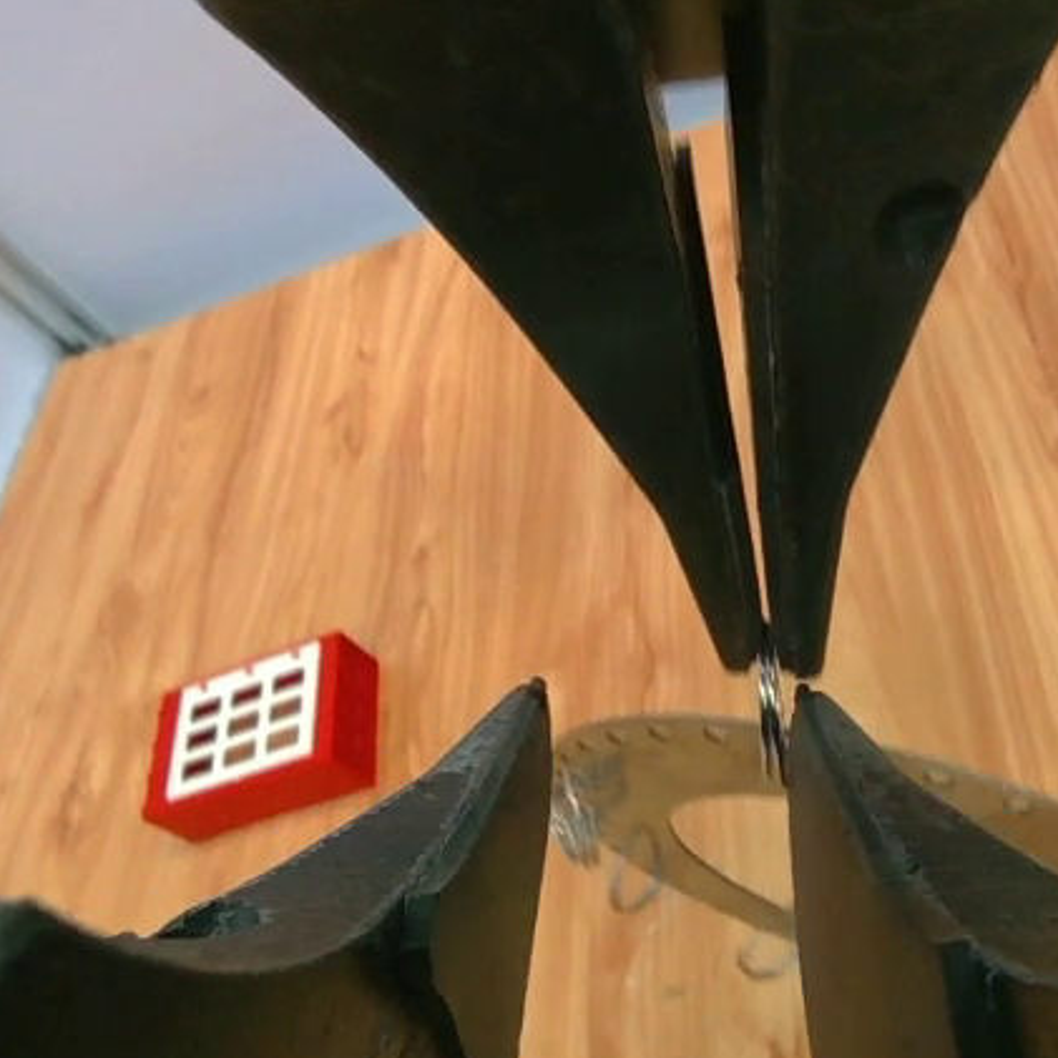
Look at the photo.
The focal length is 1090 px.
For the red block, the width is 7 cm.
As far as I can tell, the red block is 45 cm from the camera.
In real life, the red block is about 10 cm long.
